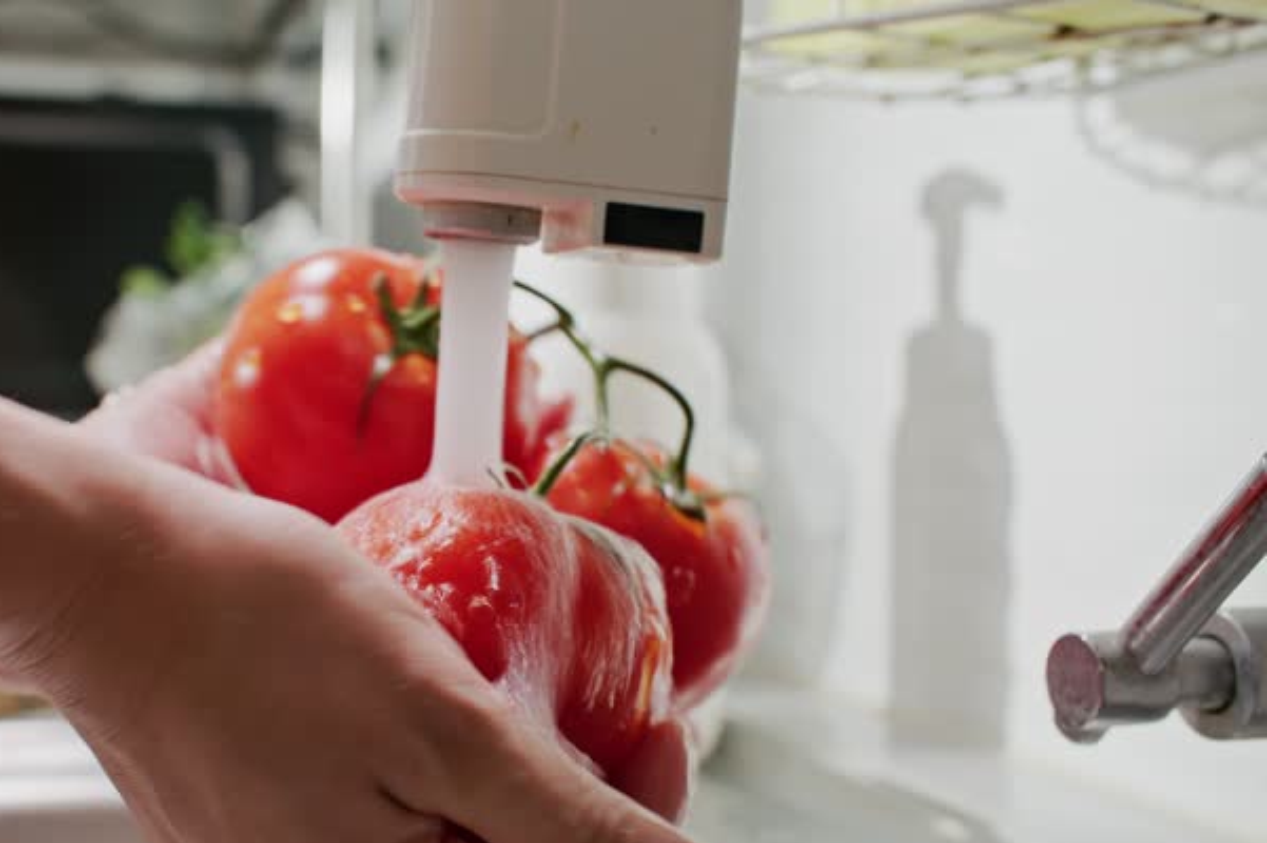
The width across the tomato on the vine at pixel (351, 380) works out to 7.3 cm.
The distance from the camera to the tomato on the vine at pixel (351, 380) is 54.9 cm.
